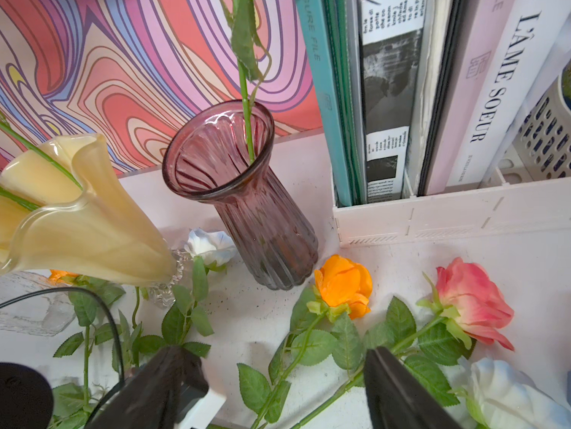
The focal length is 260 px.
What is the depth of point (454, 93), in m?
0.18
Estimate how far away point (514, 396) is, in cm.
20.0
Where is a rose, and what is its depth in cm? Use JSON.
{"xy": [474, 307], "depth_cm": 24.2}
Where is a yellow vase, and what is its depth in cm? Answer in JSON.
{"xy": [88, 232], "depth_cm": 23.9}
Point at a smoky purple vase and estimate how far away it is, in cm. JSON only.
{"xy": [210, 174], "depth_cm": 24.4}
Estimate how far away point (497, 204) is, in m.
0.27
